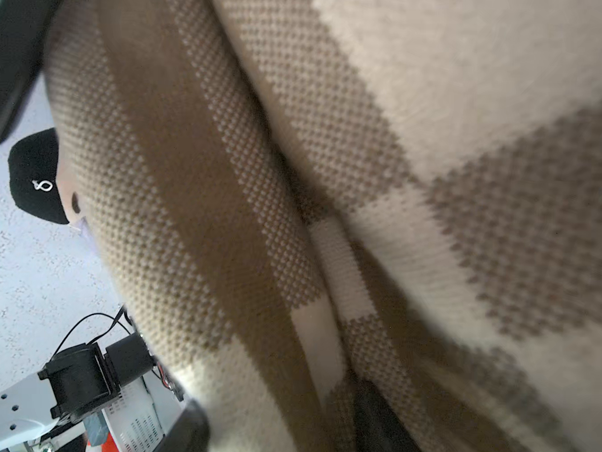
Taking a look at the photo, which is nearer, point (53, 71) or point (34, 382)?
point (53, 71)

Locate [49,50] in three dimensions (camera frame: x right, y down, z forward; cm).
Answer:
(-5.6, -3.6, 6.4)

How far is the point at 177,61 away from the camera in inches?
2.54

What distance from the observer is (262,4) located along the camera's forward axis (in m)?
0.058

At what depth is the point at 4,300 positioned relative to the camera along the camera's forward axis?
56.8 cm

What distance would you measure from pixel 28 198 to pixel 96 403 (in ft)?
0.876

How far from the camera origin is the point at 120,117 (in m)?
0.062

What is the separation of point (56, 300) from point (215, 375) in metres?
0.774

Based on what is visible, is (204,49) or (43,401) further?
(43,401)

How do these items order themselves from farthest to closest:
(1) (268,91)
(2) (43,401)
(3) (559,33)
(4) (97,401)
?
(4) (97,401) > (2) (43,401) > (1) (268,91) > (3) (559,33)

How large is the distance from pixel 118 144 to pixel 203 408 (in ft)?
0.197

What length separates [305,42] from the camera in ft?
0.186

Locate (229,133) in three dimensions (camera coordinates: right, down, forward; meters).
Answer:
(-0.017, -0.020, 0.069)

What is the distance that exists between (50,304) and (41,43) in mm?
769

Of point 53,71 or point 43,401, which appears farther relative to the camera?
point 43,401

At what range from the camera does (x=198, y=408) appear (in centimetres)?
7.4

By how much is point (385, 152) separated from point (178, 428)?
0.250ft

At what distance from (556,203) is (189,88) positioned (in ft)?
0.237

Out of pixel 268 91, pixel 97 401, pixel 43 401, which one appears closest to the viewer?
pixel 268 91

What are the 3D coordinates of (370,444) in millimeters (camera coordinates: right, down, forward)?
(18, 52, 77)

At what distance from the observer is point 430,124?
5.4cm

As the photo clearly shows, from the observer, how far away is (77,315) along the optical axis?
67.0 centimetres

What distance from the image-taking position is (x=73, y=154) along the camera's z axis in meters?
0.065
